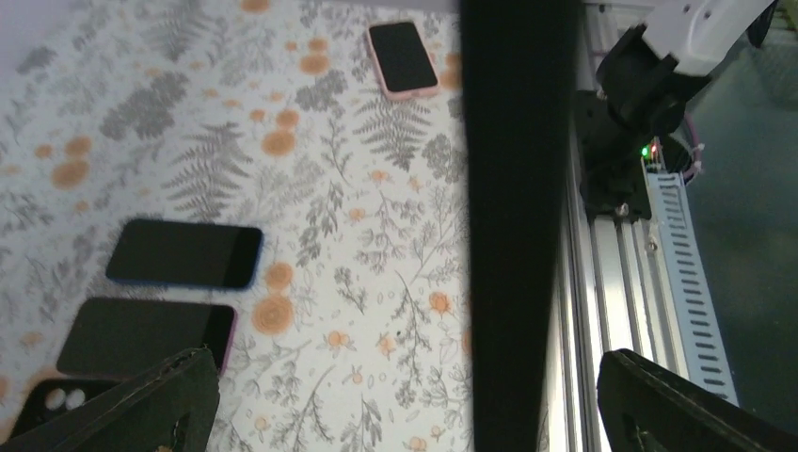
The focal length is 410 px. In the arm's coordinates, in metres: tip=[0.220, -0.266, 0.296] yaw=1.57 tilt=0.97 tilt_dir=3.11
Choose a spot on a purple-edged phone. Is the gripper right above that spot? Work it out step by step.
Purple-edged phone: pixel (128, 333)
Spot straight below the gripper: (399, 438)
Gap right in the image ≈ -0.250 m
Gap up in the image ≈ 0.085 m
Image right, in the arm's axes = (cos(yaw), sin(yaw)) = (cos(1.57), sin(1.57)) = (0.001, 1.000)
Image up, in the arm's axes = (-sin(yaw), cos(yaw)) = (-1.000, 0.001)
Move = gap right × image right + gap up × image up = -0.250 × (0.001, 1.000) + 0.085 × (-1.000, 0.001) = (-0.085, -0.250) m
Goal = tip + move = (0.220, -0.266) + (-0.085, -0.250) = (0.135, -0.516) m
Distance to move = √((-0.085)² + (-0.250)²) = 0.264 m
Lined up (within 0.02 m)? 0.264 ≥ 0.02, so no
